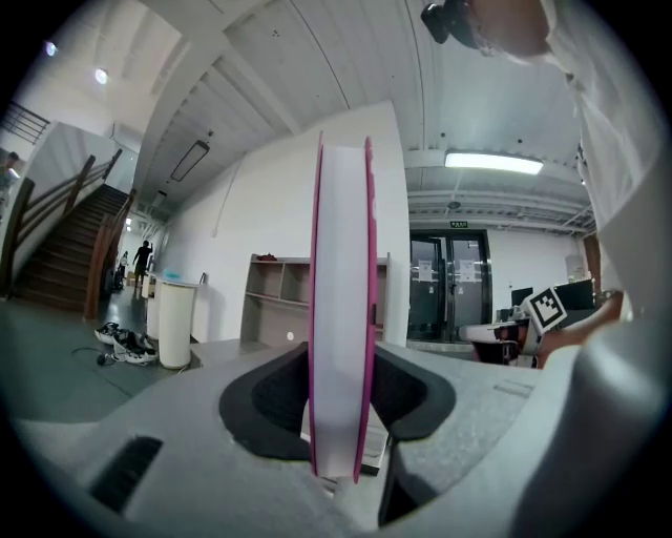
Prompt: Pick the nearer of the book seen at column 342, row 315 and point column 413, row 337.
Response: the book seen at column 342, row 315

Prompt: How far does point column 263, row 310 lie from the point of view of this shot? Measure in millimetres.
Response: 1032 mm

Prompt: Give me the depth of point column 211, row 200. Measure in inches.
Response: 72.9 in

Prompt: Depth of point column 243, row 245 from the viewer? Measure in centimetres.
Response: 127.7 cm

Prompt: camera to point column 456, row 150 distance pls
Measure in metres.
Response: 1.098 m

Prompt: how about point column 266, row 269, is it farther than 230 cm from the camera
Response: no

